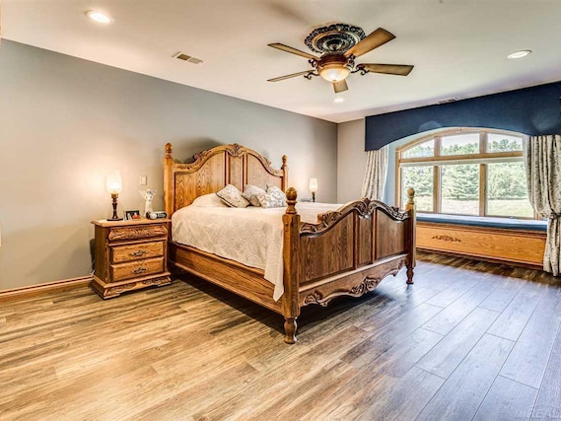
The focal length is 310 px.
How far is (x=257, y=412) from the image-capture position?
1583mm

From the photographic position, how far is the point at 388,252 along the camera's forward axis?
3.28 meters

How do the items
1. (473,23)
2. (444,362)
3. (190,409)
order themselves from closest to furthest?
(190,409), (444,362), (473,23)

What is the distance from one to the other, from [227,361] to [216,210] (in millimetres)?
1798

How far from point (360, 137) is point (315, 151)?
94 cm

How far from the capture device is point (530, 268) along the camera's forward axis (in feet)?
13.7

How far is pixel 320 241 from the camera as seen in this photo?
2528 millimetres

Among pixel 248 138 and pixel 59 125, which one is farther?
pixel 248 138

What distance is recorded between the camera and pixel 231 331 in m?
2.48

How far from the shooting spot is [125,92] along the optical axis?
3.71m

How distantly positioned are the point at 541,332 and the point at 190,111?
439 centimetres

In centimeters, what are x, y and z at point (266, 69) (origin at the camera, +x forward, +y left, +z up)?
(356, 15, 160)

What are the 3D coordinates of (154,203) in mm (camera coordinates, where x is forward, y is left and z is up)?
(3997, 1595, 88)

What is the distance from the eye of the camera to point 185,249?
368 centimetres

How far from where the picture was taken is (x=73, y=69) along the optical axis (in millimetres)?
3363

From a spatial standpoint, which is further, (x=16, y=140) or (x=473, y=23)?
(x=16, y=140)

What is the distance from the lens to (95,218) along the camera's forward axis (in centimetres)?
360

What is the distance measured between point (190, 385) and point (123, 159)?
112 inches

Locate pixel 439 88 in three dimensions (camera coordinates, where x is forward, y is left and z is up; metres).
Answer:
(4.14, -2.13, 1.64)

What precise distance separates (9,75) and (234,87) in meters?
2.32

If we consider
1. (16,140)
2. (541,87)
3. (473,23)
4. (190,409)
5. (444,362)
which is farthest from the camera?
(541,87)

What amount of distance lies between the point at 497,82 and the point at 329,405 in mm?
4289
